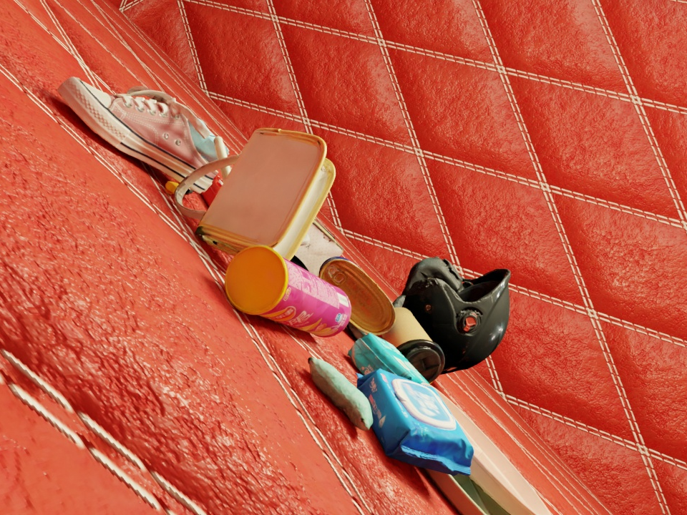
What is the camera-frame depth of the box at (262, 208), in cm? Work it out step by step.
Edge pixels: (197, 233), (314, 170)
Physical size across the view ≈ 20.9 cm
Apparent size = √((314 - 197)² + (233 - 170)²) = 133 px
Focal length ≈ 660 px
Depth = focal length · physical size / apparent size = 660 · 20.9 / 133 = 103.7 cm
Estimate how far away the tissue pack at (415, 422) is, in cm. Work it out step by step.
Edge pixels: (358, 378), (470, 473)
Physical size across the view ≈ 16.3 cm
Apparent size = √((470 - 358)² + (473 - 378)²) = 147 px
Depth = focal length · physical size / apparent size = 660 · 16.3 / 147 = 73.2 cm
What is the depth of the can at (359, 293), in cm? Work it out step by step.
Edge pixels: (333, 257), (384, 333)
Physical size across the view ≈ 14.9 cm
Apparent size = √((384 - 333)² + (333 - 257)²) = 92 px
Depth = focal length · physical size / apparent size = 660 · 14.9 / 92 = 106.9 cm
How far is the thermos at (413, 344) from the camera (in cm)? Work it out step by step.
Edge pixels: (394, 321), (443, 368)
Physical size across the view ≈ 11.1 cm
Apparent size = √((443 - 394)² + (368 - 321)²) = 68 px
Depth = focal length · physical size / apparent size = 660 · 11.1 / 68 = 107.7 cm
